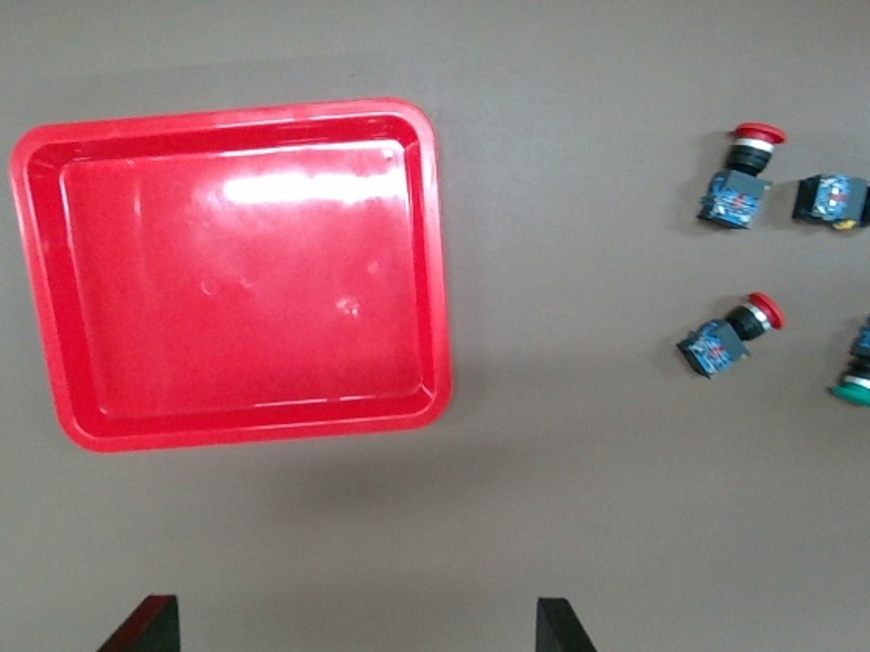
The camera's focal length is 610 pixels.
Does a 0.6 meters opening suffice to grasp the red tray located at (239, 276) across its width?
yes

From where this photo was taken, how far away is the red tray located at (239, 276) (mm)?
511 millimeters

